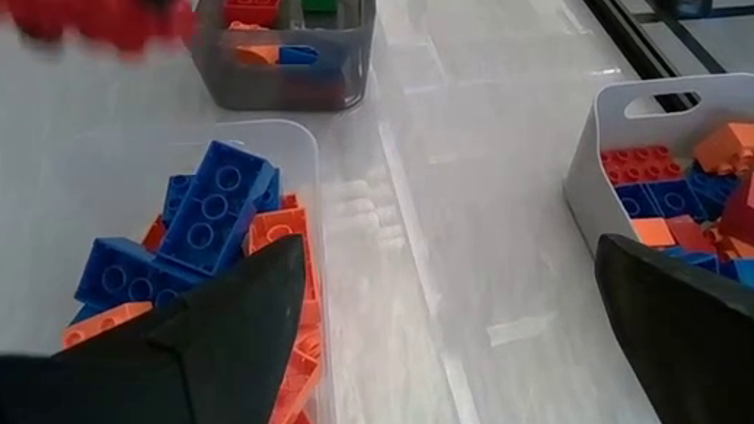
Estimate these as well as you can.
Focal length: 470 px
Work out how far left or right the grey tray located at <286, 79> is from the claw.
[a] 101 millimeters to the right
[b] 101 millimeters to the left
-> b
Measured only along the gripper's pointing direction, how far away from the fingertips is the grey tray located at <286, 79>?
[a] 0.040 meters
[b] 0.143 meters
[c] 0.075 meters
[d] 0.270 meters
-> d
